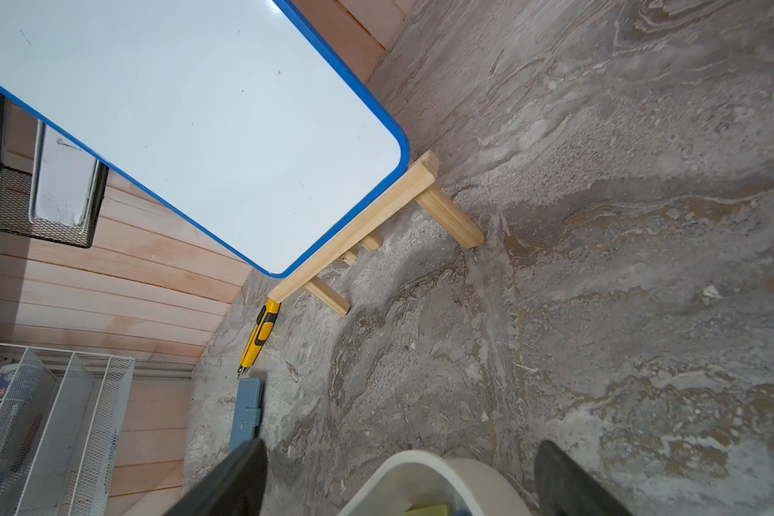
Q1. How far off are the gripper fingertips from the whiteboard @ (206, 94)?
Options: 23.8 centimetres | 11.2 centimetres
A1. 23.8 centimetres

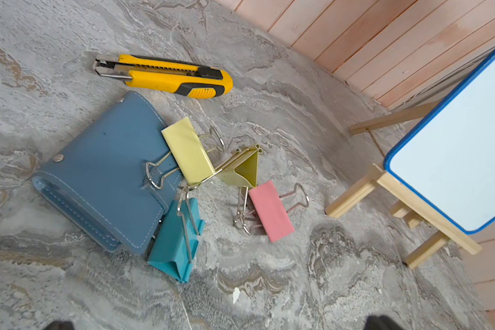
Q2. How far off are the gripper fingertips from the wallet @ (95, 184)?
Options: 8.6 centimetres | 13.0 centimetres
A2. 13.0 centimetres

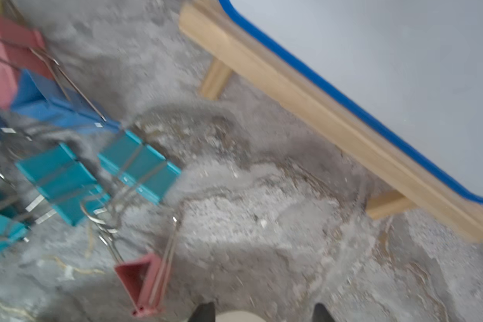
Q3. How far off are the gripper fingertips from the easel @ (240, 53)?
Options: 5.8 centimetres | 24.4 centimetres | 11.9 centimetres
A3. 11.9 centimetres

